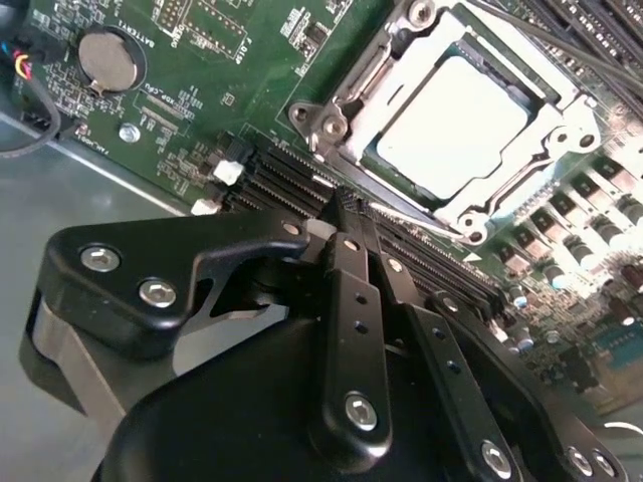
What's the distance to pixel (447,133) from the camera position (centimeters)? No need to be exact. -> around 14cm
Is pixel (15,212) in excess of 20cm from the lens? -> no
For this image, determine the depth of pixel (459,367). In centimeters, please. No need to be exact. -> around 8cm
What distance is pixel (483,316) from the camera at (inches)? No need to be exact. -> around 8in
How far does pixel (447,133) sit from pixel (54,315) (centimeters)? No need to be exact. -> around 13cm
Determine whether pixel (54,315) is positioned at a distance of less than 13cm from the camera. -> yes
